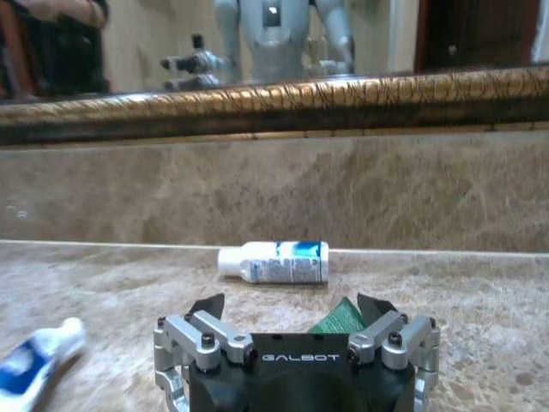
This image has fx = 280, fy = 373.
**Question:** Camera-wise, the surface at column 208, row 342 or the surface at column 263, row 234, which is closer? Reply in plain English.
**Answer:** In the depth comparison of the surface at column 208, row 342 and the surface at column 263, row 234, the closer one is the surface at column 208, row 342.

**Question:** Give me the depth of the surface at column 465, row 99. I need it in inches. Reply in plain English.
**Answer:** The estimated depth of the surface at column 465, row 99 from the camera is 12.9 inches.

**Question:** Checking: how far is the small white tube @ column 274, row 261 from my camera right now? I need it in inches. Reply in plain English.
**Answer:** Along the camera's viewing axis, the small white tube @ column 274, row 261 is 13.4 inches out.

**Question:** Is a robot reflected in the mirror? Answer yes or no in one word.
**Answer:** Yes

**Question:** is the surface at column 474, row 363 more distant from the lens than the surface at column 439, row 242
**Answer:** No

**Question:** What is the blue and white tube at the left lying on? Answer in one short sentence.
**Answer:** The tube is lying on the stone-patterned counter.

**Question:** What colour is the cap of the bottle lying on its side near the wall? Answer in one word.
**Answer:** White

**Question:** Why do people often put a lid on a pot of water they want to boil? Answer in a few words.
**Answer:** To make it boil faster

